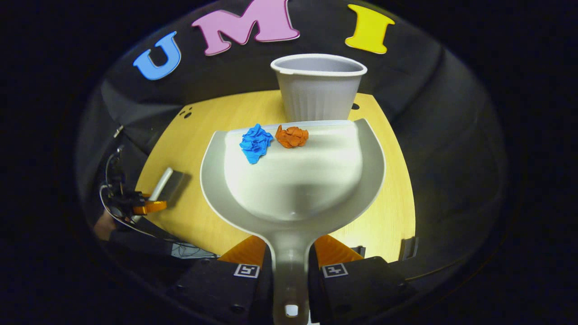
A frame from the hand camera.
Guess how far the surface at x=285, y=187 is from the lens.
162 mm.
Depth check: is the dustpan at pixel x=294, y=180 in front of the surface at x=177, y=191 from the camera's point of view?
Yes.
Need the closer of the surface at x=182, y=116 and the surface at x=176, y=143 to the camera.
The surface at x=176, y=143.
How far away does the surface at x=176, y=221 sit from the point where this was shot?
203 mm.
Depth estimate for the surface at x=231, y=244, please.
181 mm.
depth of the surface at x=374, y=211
187 mm.
